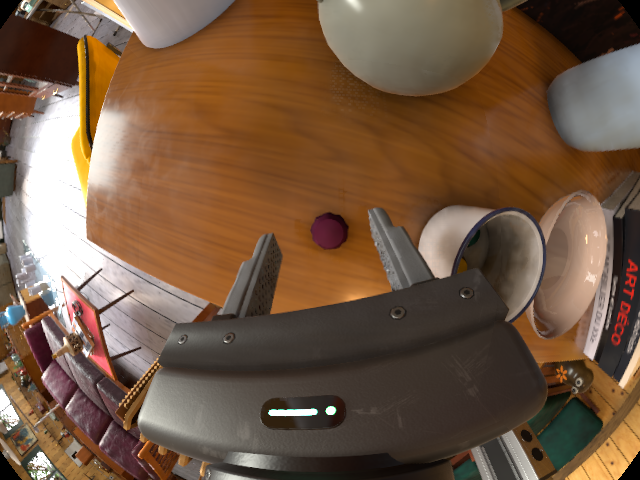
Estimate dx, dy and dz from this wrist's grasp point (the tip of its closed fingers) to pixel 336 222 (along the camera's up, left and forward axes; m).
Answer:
(0.010, -0.011, 0.034)

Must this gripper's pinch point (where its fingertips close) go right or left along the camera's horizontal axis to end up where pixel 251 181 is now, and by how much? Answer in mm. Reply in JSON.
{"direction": "left", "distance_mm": 64}

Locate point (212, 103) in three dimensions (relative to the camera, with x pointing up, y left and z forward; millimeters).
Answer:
(137, 108, 186)

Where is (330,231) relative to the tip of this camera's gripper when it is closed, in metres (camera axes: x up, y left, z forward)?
(0.003, -0.006, 0.034)

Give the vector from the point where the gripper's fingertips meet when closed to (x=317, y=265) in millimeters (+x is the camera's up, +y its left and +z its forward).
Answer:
(-27, 4, 56)

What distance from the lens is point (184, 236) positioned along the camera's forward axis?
0.215m

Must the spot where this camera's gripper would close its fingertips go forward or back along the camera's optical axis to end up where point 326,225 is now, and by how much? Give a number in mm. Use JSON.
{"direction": "forward", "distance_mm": 34}

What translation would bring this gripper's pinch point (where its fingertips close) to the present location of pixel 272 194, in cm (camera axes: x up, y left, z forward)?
(3.6, 4.4, 4.6)

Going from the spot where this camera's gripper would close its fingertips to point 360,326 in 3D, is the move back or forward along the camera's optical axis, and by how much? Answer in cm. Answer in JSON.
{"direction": "back", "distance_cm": 9.6}

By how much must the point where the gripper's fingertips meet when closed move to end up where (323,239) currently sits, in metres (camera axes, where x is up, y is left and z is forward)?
(-0.004, -0.001, 0.037)

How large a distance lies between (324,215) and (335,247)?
0.029 meters

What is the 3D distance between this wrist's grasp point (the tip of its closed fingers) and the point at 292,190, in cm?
6.5

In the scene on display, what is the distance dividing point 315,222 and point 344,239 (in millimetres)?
28

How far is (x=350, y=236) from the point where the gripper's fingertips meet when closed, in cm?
5.4

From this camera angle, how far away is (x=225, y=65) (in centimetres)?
17.6

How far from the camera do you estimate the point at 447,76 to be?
0.096 meters

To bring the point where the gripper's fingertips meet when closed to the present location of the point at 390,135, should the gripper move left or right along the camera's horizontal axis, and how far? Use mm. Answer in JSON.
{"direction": "right", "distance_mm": 59}

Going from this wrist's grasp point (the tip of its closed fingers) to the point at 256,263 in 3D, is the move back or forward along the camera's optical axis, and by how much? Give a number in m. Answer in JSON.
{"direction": "back", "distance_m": 0.031}

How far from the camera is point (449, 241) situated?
5.44 inches

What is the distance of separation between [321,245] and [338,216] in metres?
0.028
